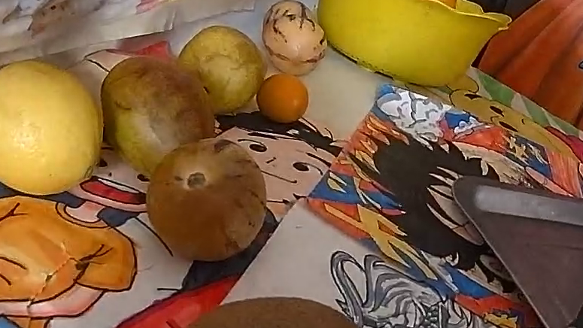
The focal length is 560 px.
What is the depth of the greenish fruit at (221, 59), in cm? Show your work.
Real size ≈ 5.4 cm
Opposite edges: (200, 31), (253, 102)
Size in pixels = sqrt((253 - 200)^2 + (102 - 31)^2) = 89 px
Depth = focal length * real size / size in pixels = 560 * 5.4 / 89 = 34.0 cm
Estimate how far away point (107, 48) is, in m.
0.318
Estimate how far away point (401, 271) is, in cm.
25.5
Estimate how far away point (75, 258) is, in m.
0.200
